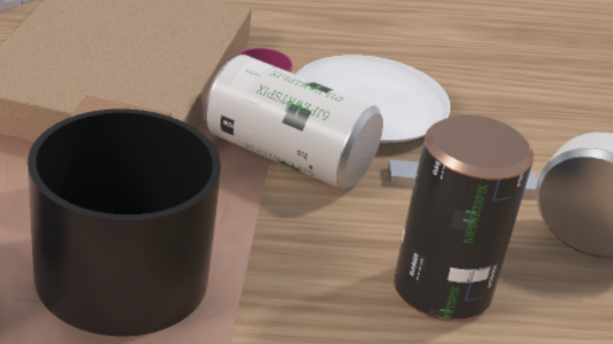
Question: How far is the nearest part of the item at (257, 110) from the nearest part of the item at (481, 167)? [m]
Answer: 0.075 meters.

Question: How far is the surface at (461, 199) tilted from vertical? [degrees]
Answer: 0 degrees.

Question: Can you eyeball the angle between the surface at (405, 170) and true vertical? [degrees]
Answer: 89 degrees.

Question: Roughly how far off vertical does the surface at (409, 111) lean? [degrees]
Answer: 90 degrees.

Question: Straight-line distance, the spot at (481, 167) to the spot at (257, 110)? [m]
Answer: 0.213 meters.

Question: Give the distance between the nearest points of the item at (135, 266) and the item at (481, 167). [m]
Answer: 0.123 meters.

